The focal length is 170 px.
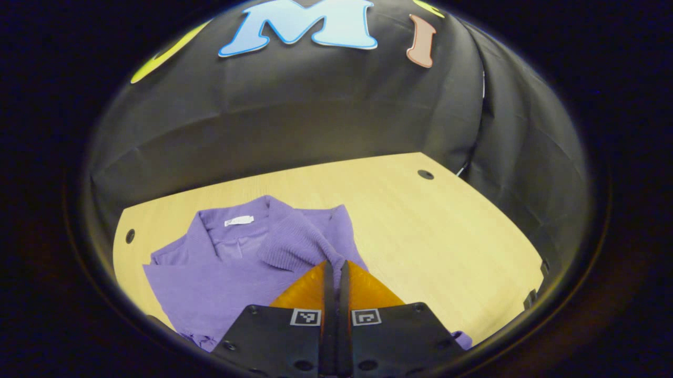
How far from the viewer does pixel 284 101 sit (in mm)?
339

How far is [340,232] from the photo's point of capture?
243mm

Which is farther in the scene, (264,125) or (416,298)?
(264,125)

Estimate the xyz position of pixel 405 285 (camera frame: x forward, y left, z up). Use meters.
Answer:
(0.195, -0.100, -0.155)

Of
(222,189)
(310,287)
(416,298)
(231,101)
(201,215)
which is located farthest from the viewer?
(222,189)

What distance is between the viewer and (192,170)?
32.5cm

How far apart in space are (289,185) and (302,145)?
0.136 m

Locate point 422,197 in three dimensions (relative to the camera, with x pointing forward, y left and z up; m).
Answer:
(0.382, -0.215, -0.016)

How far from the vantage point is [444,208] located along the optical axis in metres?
0.347

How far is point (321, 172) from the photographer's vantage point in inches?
18.13

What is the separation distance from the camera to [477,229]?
0.284 metres

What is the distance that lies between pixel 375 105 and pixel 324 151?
0.229 metres

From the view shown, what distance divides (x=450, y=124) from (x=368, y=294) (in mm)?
777

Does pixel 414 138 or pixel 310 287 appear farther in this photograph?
pixel 414 138

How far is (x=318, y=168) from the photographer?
1.565 ft

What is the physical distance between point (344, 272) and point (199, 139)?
0.444 meters

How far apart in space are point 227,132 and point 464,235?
602 millimetres

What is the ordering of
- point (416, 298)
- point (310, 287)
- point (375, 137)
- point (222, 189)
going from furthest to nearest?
point (375, 137)
point (222, 189)
point (416, 298)
point (310, 287)

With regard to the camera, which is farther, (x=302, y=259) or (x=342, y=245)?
(x=342, y=245)

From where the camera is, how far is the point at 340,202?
0.354m

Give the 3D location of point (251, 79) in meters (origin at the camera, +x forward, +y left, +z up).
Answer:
(0.266, 0.198, 0.299)

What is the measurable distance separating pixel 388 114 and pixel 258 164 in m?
0.437

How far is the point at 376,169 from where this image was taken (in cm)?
49.0
